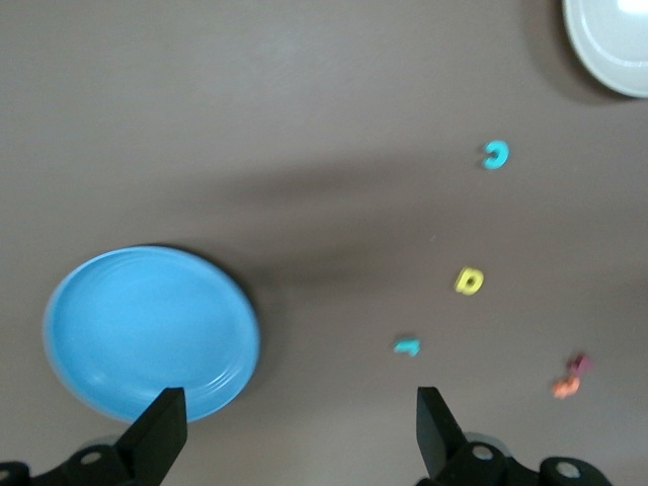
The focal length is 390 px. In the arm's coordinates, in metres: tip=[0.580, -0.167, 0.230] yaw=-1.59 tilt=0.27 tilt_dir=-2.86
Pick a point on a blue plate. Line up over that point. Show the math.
Blue plate: pixel (152, 329)
Going straight down, the gripper lands at: (295, 228)
Offset right in the image ≈ -0.151 m
Offset up in the image ≈ -0.098 m
Image right, in the arm's axes = (cos(yaw), sin(yaw)) = (cos(-1.59), sin(-1.59)) = (-0.019, -1.000)
Image up, in the arm's axes = (-sin(yaw), cos(yaw)) = (1.000, -0.019)
Move = offset right · image right + offset up · image up = -0.151 · (-0.019, -1.000) + (-0.098) · (1.000, -0.019) = (-0.095, 0.153) m
Goal = tip + move = (0.580, -0.167) + (-0.095, 0.153) = (0.485, -0.014) m
Distance to move = √((-0.095)² + 0.153²) = 0.180 m
Already lined up (within 0.02 m)? 0.180 ≥ 0.02, so no
